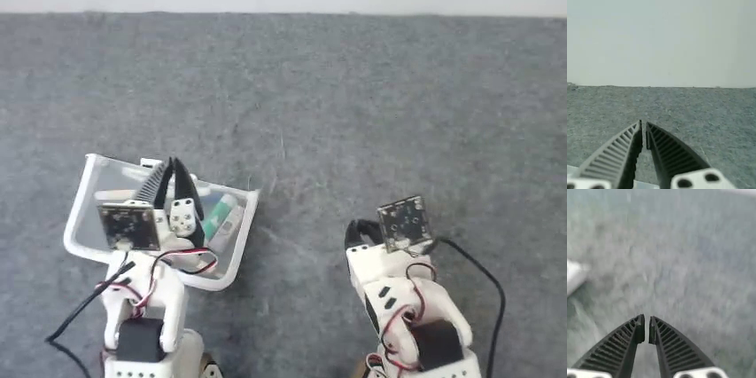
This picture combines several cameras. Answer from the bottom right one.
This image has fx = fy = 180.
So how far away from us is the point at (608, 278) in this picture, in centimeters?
24.6 centimeters.
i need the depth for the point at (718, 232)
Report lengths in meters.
0.303 meters.
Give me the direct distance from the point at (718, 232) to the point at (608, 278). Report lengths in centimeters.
19.6 centimeters.
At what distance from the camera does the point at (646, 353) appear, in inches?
7.6 inches.
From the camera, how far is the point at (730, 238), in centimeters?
29.5 centimeters.
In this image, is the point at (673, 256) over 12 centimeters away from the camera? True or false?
True.
